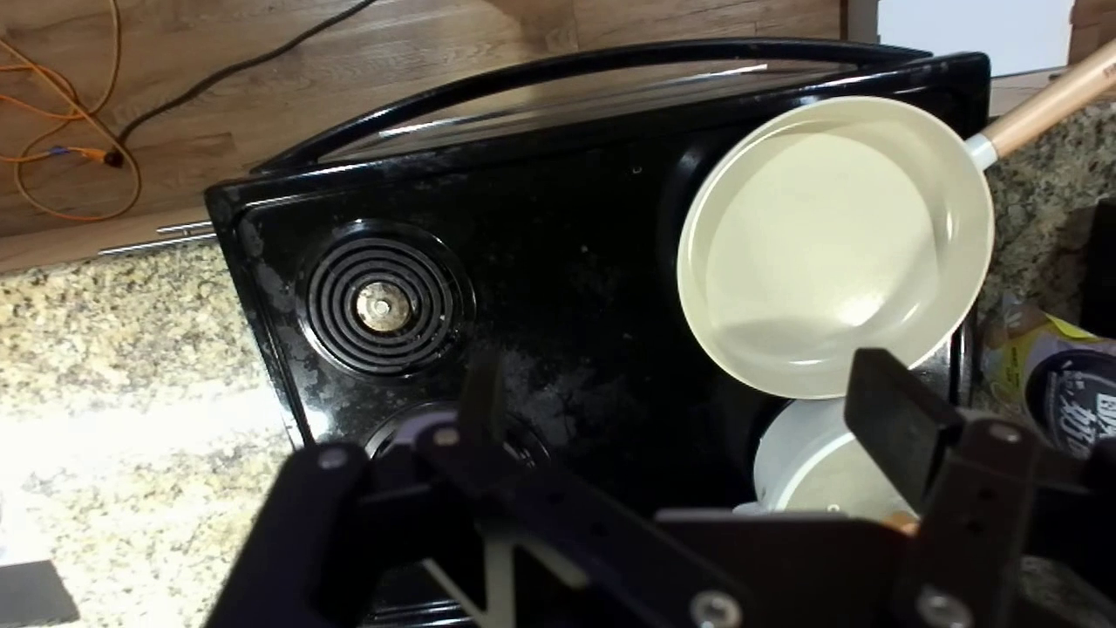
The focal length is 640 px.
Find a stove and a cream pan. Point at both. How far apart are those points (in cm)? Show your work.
Stove: pixel (594, 288), depth ≈ 68.2 cm
Cream pan: pixel (827, 252), depth ≈ 66.4 cm
Offset in the image plane ≈ 24.4 cm
Depth offset = 68.2 - 66.4 = 1.8 cm
Distance = sqrt(offset in the image plane^2 + depth offset^2) = sqrt(24.4^2 + 1.8^2) = 24.5 cm
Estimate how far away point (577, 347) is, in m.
0.71
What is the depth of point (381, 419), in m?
0.73
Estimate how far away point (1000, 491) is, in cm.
9.4
